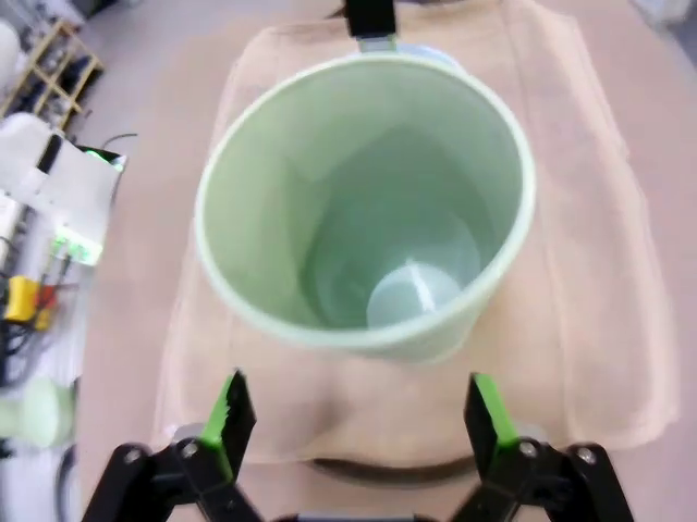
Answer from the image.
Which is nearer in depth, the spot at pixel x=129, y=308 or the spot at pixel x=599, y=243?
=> spot at pixel x=599, y=243
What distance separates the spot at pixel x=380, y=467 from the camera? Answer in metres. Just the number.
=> 0.215
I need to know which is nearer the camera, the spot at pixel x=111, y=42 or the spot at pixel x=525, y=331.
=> spot at pixel x=525, y=331
